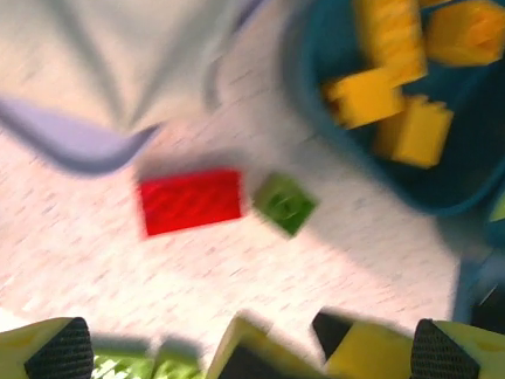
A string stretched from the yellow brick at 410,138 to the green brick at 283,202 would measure ten centimetres.
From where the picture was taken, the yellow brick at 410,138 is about thirty centimetres away.
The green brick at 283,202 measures four centimetres across.
